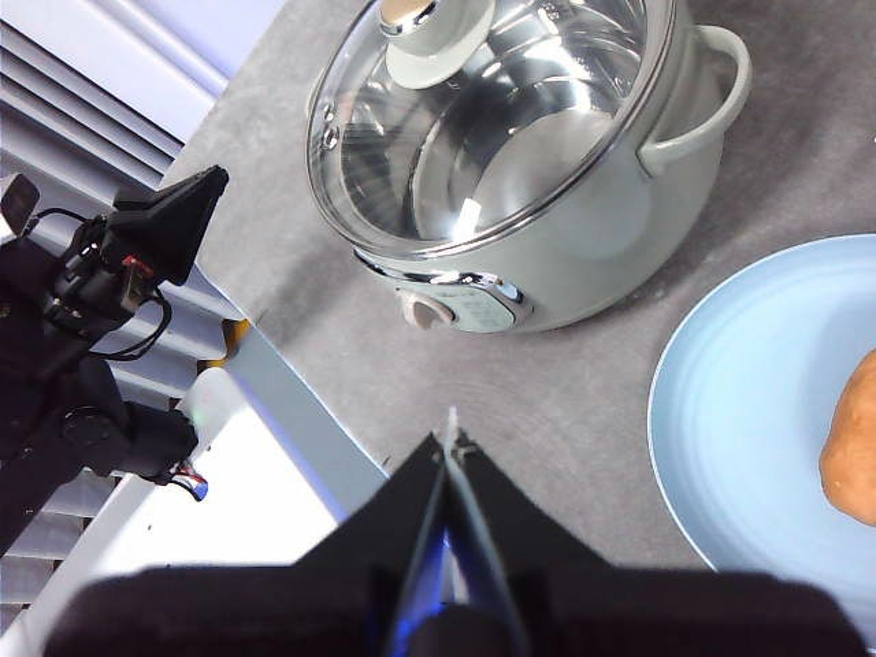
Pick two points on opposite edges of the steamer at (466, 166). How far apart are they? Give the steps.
Physical size ≈ 25.7 cm
Edge pixels: (307, 166), (719, 166)
Apparent size = 719 - 307 = 412 px
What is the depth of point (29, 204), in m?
0.376
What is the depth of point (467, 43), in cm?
33.9
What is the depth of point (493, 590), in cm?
8.2
